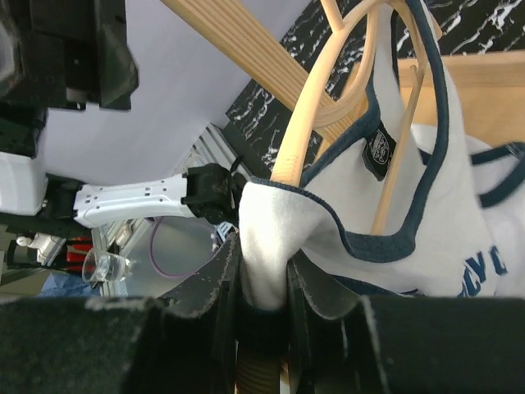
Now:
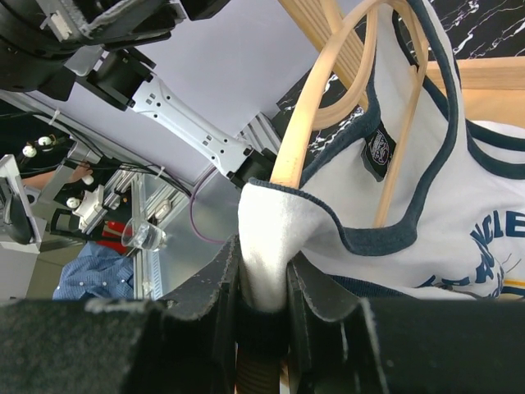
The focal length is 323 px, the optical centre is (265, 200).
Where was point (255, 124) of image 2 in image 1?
[206, 136]
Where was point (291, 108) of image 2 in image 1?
[241, 117]
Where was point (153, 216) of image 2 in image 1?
[115, 242]
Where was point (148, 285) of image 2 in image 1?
hidden
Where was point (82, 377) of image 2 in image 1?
on the gripper
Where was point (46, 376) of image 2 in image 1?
on the gripper
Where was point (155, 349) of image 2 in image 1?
on the gripper
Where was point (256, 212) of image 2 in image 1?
moved
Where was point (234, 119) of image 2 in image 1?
[183, 134]
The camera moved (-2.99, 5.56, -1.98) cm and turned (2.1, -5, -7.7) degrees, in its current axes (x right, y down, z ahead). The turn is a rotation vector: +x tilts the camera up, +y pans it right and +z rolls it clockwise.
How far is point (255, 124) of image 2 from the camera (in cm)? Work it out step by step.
Match in image 1: (206, 136)
Lens distortion: small
With the camera's turn undone = (206, 136) rotated by (-2.1, 5, 7.7) degrees = (243, 144)
Shift in y = 144 - 124 = 20 px
Pixels from centre = 144 - 200 = -56 px
Depth = (focal length * move down - pixels from centre * move ahead) / shift = (323 * 5.56 - (-56) * (-1.98)) / 20 = (1795.88 - 110.88) / 20 = 1685 / 20 = 84.2 cm
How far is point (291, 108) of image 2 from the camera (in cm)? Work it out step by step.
Match in image 1: (241, 117)
Lens distortion: small
With the camera's turn undone = (241, 117) rotated by (-2.1, 5, 7.7) degrees = (280, 129)
Shift in y = 129 - 108 = 21 px
Pixels from centre = 129 - 200 = -71 px
Depth = (focal length * move down - pixels from centre * move ahead) / shift = (323 * 5.56 - (-71) * (-1.98)) / 21 = (1795.88 - 140.58) / 21 = 1655.3 / 21 = 78.8 cm
